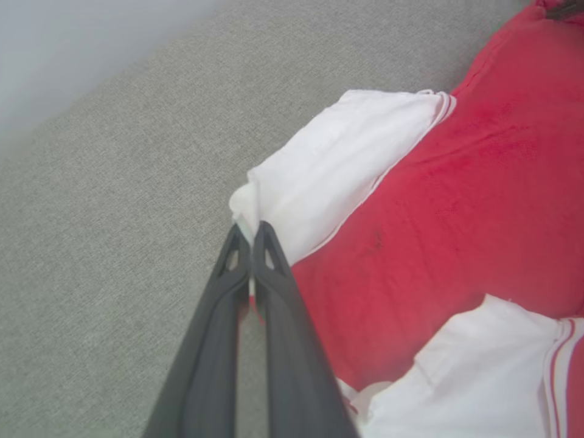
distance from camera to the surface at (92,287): 8 inches
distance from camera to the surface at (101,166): 9 inches
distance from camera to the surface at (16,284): 8 inches
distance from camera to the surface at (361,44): 11 inches
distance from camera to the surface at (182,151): 9 inches
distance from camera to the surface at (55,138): 10 inches
